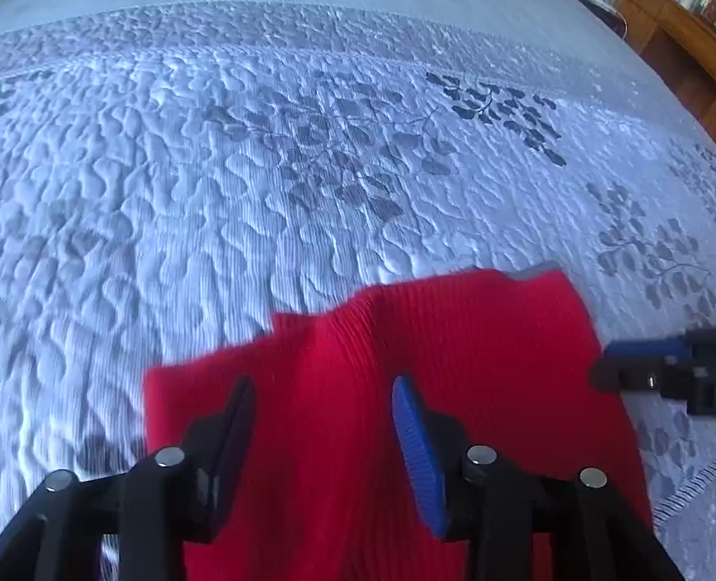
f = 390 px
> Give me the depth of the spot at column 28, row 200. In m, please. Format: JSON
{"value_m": 0.197}
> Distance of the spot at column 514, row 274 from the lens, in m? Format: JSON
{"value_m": 0.268}
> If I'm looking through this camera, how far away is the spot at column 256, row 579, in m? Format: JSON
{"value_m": 0.108}
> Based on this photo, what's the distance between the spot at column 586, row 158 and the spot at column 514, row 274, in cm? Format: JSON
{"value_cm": 25.1}
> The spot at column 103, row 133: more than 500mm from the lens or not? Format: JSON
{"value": false}
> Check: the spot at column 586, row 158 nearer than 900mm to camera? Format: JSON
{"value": true}
